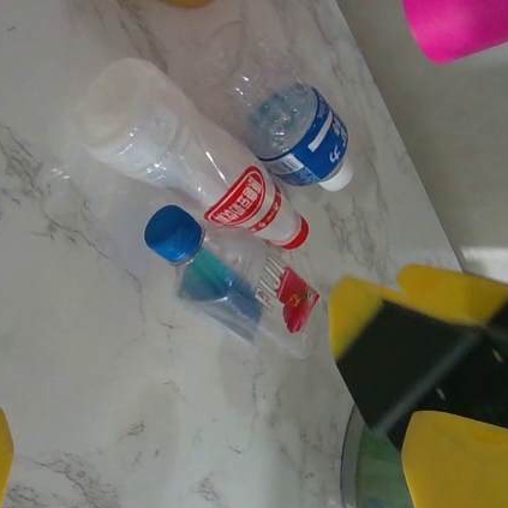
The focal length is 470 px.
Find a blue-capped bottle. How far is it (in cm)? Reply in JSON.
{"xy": [237, 281], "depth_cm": 29.7}
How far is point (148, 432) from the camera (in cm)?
31.5
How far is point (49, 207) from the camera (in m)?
0.260
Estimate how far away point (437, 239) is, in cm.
64.5
